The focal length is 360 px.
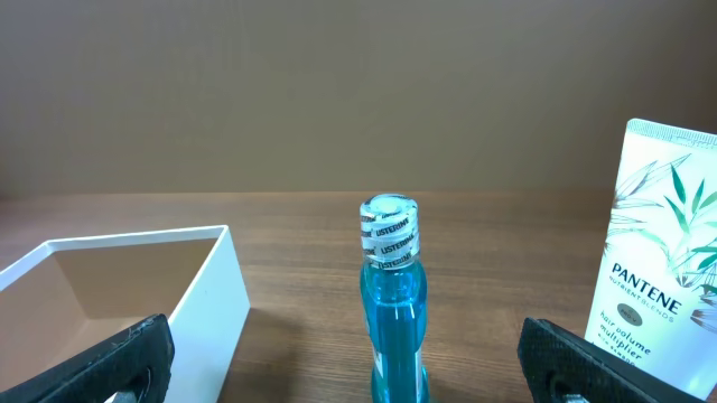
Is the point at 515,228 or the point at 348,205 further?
the point at 348,205

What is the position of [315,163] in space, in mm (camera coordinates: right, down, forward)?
(-68, -63, 628)

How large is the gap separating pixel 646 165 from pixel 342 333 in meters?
0.27

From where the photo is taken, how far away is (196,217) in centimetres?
60.5

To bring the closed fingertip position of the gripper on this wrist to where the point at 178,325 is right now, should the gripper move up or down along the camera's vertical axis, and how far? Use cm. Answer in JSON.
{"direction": "down", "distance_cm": 5.1}

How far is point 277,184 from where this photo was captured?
25.99 inches

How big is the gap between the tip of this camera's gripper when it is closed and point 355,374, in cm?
23.7

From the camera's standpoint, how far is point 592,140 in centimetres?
52.8

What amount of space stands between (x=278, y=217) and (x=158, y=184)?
0.30 m

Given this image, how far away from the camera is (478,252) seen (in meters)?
0.44

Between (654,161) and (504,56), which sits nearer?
(654,161)

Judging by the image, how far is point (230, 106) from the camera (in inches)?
23.82

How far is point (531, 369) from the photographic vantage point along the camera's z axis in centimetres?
9.1

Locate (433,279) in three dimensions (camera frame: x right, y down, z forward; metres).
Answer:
(0.087, 0.089, 0.408)

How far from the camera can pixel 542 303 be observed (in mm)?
356

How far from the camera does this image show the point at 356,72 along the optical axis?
54.2 cm

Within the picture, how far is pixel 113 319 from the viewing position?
390 millimetres

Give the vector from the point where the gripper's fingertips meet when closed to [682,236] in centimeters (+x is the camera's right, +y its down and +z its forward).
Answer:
(13.9, -1.9, 5.8)

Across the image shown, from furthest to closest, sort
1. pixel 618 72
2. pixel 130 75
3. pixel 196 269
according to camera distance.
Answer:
pixel 130 75
pixel 618 72
pixel 196 269

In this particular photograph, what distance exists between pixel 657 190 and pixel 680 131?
0.03 m

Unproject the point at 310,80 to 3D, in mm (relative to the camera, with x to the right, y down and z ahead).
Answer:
(-68, -186, 560)

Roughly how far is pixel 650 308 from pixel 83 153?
34.42 inches

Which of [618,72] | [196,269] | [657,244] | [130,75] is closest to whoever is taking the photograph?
[657,244]

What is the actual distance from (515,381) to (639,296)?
0.15 metres

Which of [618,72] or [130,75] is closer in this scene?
[618,72]

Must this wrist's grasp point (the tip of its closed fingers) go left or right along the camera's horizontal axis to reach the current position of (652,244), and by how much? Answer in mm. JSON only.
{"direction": "right", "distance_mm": 135}

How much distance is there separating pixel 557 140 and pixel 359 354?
0.43 meters
